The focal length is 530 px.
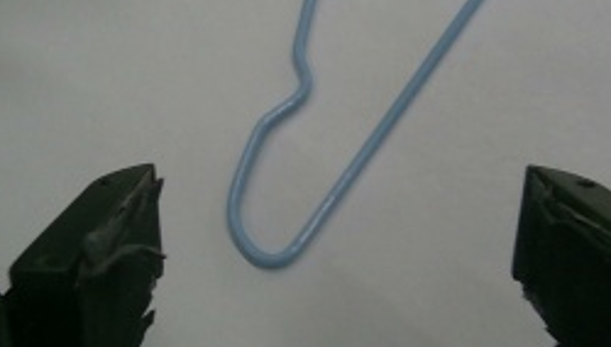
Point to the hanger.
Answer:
(272, 262)

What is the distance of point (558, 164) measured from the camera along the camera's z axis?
0.179m

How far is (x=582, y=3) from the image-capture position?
0.684 ft

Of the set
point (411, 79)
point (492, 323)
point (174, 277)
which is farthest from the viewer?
point (411, 79)

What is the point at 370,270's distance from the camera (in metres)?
0.173

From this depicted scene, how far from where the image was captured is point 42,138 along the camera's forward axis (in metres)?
0.222

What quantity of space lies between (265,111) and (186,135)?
33mm

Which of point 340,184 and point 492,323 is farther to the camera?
point 340,184

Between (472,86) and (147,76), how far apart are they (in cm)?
13.4

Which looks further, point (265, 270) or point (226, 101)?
point (226, 101)

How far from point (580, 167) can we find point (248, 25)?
14.3 cm

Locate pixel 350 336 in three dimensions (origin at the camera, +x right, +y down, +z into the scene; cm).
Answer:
(1.4, 5.0, 16.4)

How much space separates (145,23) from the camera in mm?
244

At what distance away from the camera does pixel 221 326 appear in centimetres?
17.2

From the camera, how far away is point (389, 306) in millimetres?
167

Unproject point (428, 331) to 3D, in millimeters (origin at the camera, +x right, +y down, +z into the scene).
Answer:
(37, 47, 161)

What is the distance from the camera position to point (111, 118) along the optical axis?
0.221 meters
